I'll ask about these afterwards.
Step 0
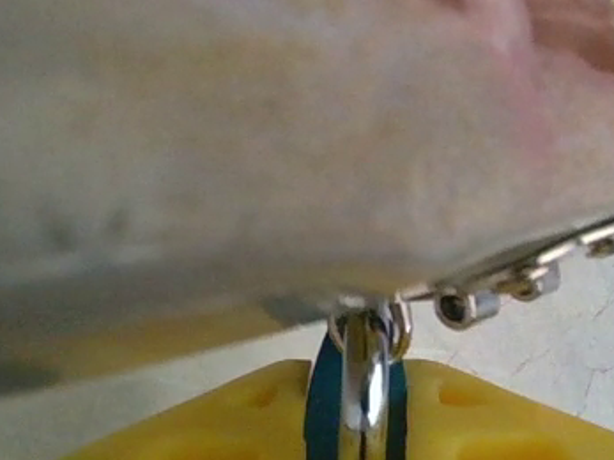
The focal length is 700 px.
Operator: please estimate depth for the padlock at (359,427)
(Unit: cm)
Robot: 6.6 cm.
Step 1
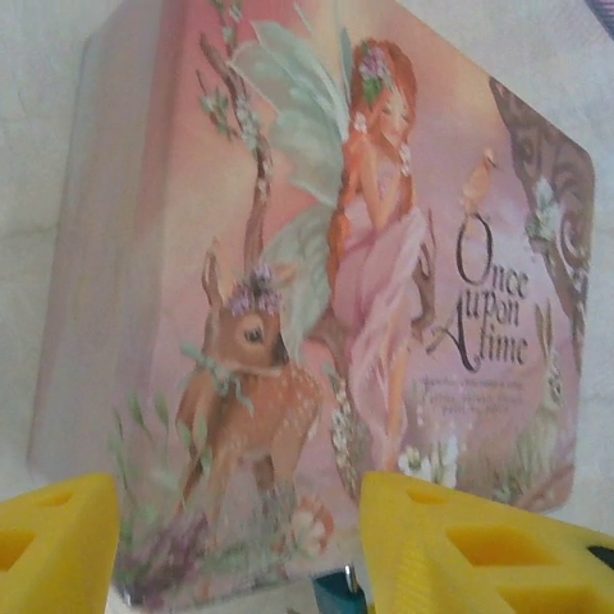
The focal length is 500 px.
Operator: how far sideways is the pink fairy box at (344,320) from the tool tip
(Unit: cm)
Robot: 3.1 cm right.
